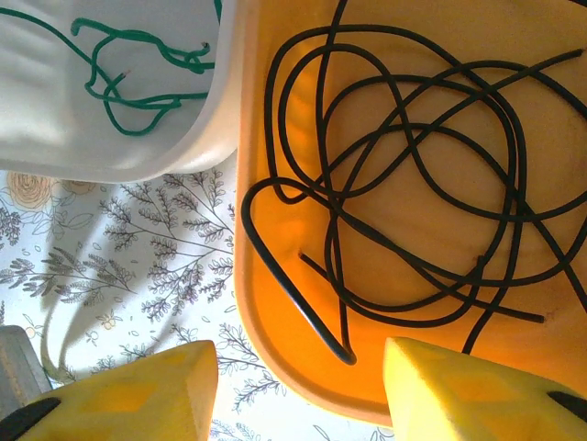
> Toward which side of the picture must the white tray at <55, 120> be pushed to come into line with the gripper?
right
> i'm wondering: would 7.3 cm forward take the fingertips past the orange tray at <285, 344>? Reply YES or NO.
YES
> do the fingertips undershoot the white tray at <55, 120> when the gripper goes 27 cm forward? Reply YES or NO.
NO
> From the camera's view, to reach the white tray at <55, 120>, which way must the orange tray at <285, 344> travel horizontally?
left
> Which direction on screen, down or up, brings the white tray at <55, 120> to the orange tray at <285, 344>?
down
